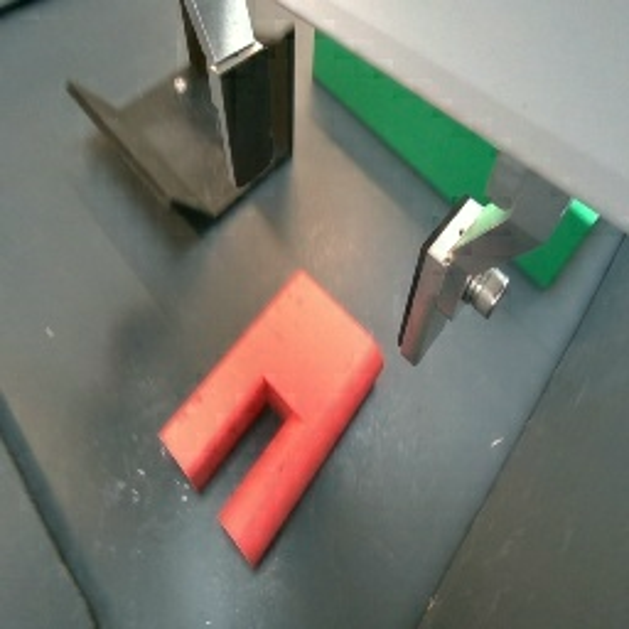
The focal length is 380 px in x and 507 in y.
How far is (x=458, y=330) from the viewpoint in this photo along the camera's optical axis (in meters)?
0.236

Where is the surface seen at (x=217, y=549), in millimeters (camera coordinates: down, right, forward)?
(84, -43, 181)

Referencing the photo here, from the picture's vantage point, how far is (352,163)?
29.3 cm

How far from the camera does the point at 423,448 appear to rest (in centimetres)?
20.5

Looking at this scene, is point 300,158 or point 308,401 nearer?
point 308,401

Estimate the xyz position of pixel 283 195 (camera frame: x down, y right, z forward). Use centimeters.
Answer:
(-6.4, -1.7, 27.7)

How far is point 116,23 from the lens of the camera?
0.359 metres

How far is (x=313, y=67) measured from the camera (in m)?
0.330

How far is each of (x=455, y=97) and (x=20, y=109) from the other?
1.178ft

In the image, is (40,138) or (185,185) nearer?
(185,185)

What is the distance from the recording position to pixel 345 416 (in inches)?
7.54

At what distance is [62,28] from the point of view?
1.153 ft

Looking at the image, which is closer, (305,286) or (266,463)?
(266,463)

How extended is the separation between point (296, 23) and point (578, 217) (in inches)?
11.22

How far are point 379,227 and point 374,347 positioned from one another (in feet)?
0.294

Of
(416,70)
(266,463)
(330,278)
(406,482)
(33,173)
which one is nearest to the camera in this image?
(416,70)

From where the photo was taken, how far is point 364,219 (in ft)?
0.886

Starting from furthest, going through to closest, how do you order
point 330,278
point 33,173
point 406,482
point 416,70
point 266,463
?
point 33,173
point 330,278
point 406,482
point 266,463
point 416,70

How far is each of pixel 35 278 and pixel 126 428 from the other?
104 mm

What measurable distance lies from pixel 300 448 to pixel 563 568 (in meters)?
0.111

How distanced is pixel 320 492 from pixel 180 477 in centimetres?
7.1

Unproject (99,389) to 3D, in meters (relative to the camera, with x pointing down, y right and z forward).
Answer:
(0.031, -0.115, 0.211)

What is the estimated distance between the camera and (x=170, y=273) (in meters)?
0.245
